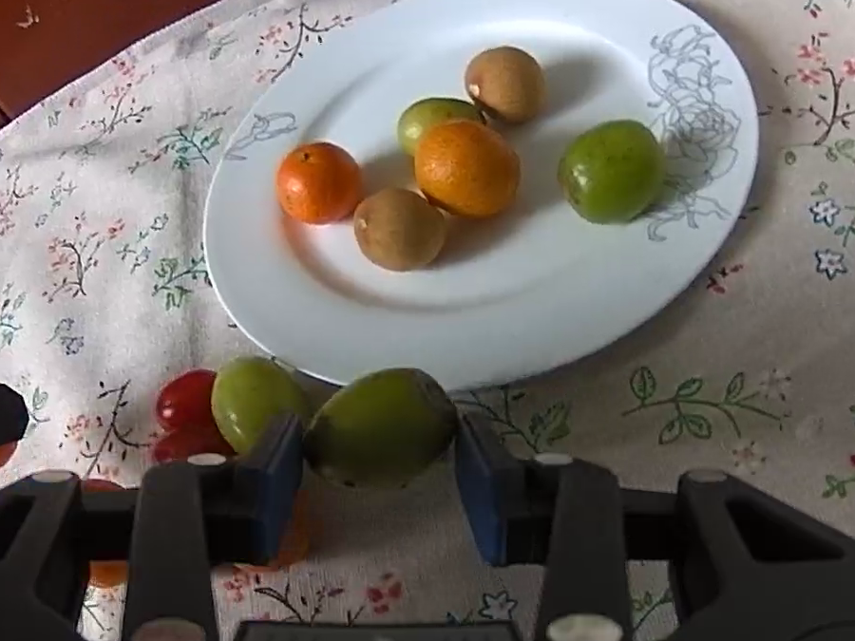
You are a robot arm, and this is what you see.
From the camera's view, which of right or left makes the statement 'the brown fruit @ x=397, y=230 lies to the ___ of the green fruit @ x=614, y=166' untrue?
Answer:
right
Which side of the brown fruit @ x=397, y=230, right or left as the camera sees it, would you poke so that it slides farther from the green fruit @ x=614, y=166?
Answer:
right
